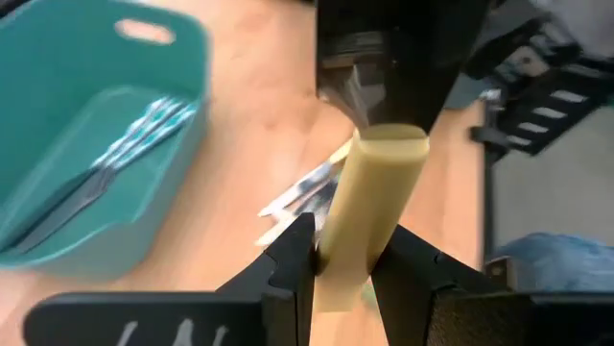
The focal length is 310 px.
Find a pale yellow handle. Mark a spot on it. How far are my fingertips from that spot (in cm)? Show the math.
Where the fingertips would meet: pixel (338, 230), depth ~ 11.0 cm
Pale yellow handle: pixel (389, 152), depth ~ 5.9 cm
Forward = object depth - fingertip depth = 5.9 - 11.0 = -5.1 cm
Right of the fingertips ~ 0.5 cm
Down from the fingertips ~ -2.4 cm
Total distance = sqrt(forward**2 + right**2 + down**2) = sqrt((-5.1)**2 + 0.5**2 + (-2.4)**2) = 5.7 cm
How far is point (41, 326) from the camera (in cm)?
3.5
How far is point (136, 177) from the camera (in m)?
0.350
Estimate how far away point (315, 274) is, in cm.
9.1
